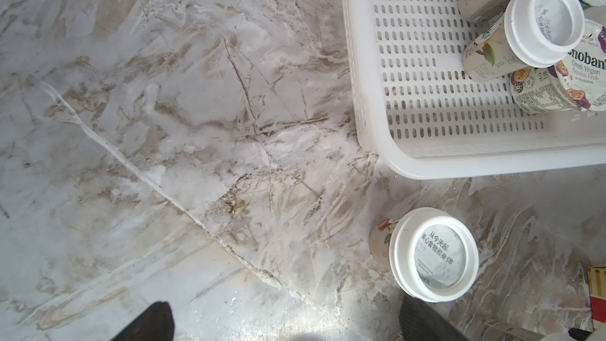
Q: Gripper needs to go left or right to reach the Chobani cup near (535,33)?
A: Right
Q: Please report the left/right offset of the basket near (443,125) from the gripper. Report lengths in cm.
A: Right by 18.3 centimetres
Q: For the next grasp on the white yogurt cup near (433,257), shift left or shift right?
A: Right
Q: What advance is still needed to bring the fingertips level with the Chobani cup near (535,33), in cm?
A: 18.7 centimetres
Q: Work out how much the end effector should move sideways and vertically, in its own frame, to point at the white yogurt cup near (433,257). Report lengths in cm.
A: Right by 12.1 centimetres / down by 6.7 centimetres
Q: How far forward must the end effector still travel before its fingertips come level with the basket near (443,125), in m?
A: 0.220 metres
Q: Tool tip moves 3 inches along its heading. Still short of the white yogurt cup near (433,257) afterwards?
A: Yes
